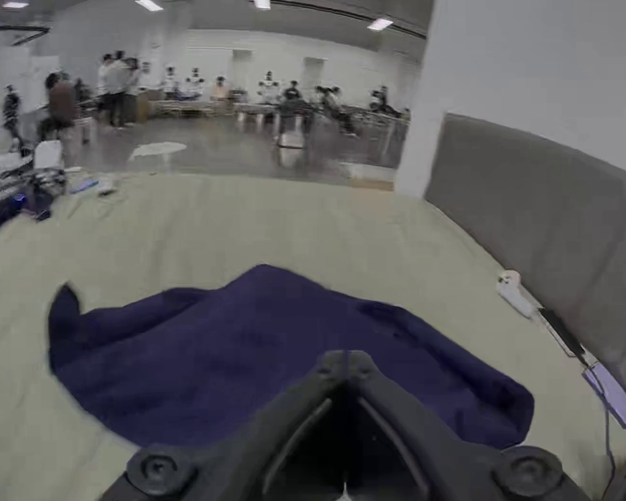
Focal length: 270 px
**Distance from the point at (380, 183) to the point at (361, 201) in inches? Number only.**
84.7

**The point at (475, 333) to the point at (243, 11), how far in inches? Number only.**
310.4

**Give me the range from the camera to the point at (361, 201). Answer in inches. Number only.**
34.6

